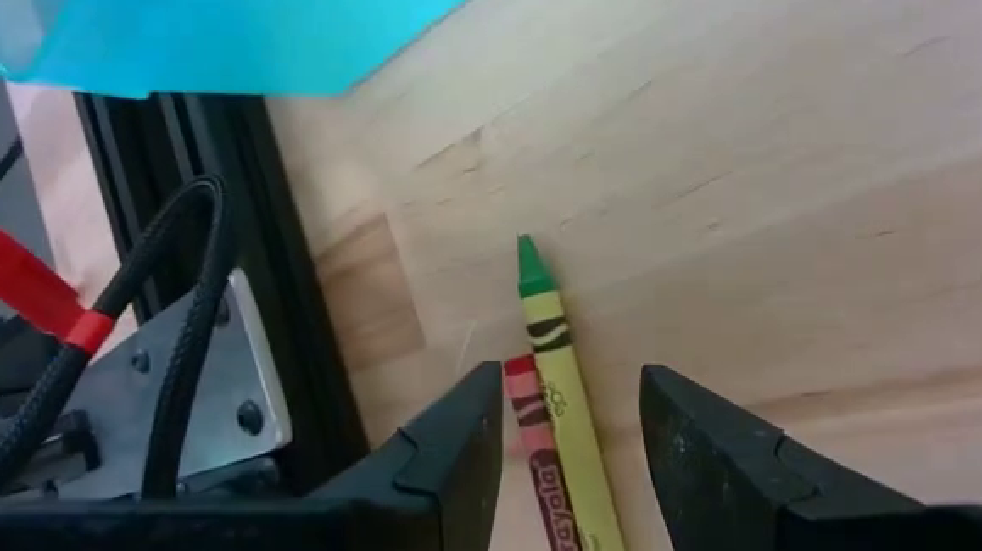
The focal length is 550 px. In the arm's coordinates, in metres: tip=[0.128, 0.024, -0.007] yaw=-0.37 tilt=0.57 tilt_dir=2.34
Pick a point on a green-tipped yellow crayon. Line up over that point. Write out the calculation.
Green-tipped yellow crayon: pixel (545, 336)
Spot straight below the gripper: (595, 374)
Error right in the image ≈ -0.011 m
Error up in the image ≈ 0.008 m
Image right, in the arm's axes = (cos(yaw), sin(yaw)) = (cos(-0.37), sin(-0.37)) = (0.932, -0.362)
Image up, in the arm's axes = (-sin(yaw), cos(yaw)) = (0.362, 0.932)
Move = error right × image right + error up × image up = -0.011 × (0.932, -0.362) + 0.008 × (0.362, 0.932) = (-0.007, 0.011) m
Goal = tip + move = (0.128, 0.024) + (-0.007, 0.011) = (0.121, 0.035) m
Distance to move = √((-0.007)² + 0.011²) = 0.013 m
Lined up to begin with (within 0.02 m)? 0.013 < 0.02, so yes
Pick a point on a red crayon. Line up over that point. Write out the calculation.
Red crayon: pixel (523, 402)
Spot straight below the gripper: (595, 374)
Error right in the image ≈ -0.015 m
Error up in the image ≈ -0.007 m
Image right, in the arm's axes = (cos(yaw), sin(yaw)) = (cos(-0.37), sin(-0.37)) = (0.932, -0.362)
Image up, in the arm's axes = (-sin(yaw), cos(yaw)) = (0.362, 0.932)
Move = error right × image right + error up × image up = -0.015 × (0.932, -0.362) + (-0.007) × (0.362, 0.932) = (-0.017, -0.001) m
Goal = tip + move = (0.128, 0.024) + (-0.017, -0.001) = (0.111, 0.023) m
Distance to move = √((-0.017)² + (-0.001)²) = 0.017 m
Lined up to begin with (within 0.02 m)? 0.017 < 0.02, so yes
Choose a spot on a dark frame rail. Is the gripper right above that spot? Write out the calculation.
Dark frame rail: pixel (299, 372)
Spot straight below the gripper: (595, 374)
Error right in the image ≈ -0.082 m
Error up in the image ≈ -0.008 m
Image right, in the arm's axes = (cos(yaw), sin(yaw)) = (cos(-0.37), sin(-0.37)) = (0.932, -0.362)
Image up, in the arm's axes = (-sin(yaw), cos(yaw)) = (0.362, 0.932)
Move = error right × image right + error up × image up = -0.082 × (0.932, -0.362) + (-0.008) × (0.362, 0.932) = (-0.079, 0.022) m
Goal = tip + move = (0.128, 0.024) + (-0.079, 0.022) = (0.049, 0.046) m
Distance to move = √((-0.079)² + 0.022²) = 0.082 m
Lined up (within 0.02 m)? 0.082 ≥ 0.02, so no
